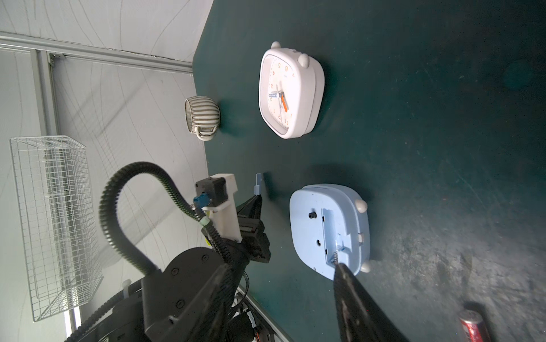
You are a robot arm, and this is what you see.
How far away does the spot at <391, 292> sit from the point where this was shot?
Its depth is about 19.0 centimeters.
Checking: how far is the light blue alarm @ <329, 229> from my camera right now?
Maybe 20.2 centimeters.
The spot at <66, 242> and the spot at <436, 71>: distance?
It's about 82.6 centimeters.
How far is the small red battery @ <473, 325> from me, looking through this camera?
That's 13.4 centimeters.
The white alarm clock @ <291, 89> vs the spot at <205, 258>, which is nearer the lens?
I'd say the spot at <205, 258>.
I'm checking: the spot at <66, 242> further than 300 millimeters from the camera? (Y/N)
Y.
